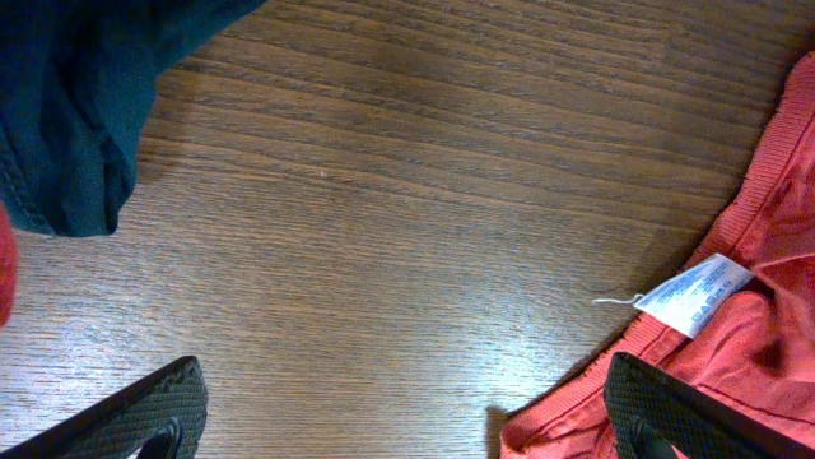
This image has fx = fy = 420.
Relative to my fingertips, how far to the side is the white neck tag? The lateral shift required before the jaws line up with the white neck tag is 10.5 centimetres to the right.
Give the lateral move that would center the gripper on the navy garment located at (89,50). The TCP must translate sideways to align with the navy garment, by 6.7 centimetres to the left.
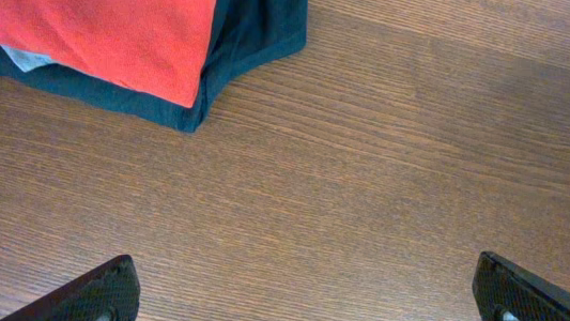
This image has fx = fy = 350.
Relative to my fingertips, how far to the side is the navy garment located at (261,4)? The lateral shift required before the jaws line up with the navy garment located at (261,4) is 3.5 centimetres to the left.
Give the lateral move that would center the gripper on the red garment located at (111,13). The TCP must translate sideways to align with the red garment located at (111,13), by 9.1 centimetres to the left.
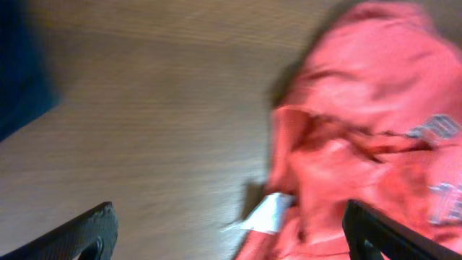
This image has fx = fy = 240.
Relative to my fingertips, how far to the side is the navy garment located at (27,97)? The lateral shift required before the jaws line up with the navy garment is 9.6 centimetres to the left.
